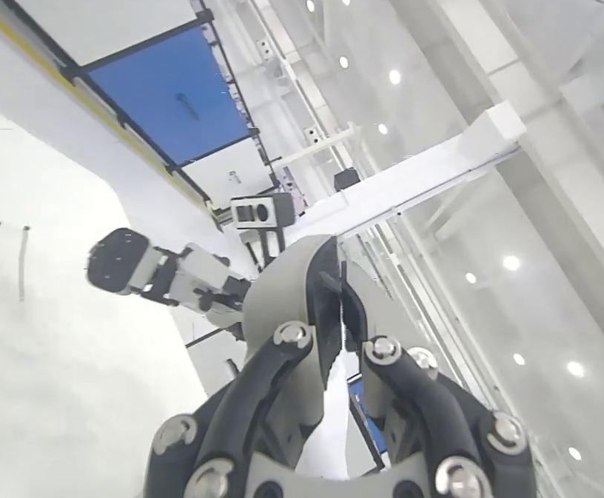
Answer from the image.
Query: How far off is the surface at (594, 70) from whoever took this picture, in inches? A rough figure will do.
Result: about 95 in
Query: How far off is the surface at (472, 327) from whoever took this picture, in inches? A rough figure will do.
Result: about 184 in
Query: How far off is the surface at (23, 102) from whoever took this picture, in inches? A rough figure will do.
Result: about 55 in
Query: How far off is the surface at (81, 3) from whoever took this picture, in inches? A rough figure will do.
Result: about 59 in
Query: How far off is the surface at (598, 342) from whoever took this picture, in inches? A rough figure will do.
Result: about 118 in
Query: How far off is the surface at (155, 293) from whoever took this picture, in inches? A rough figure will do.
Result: about 12 in
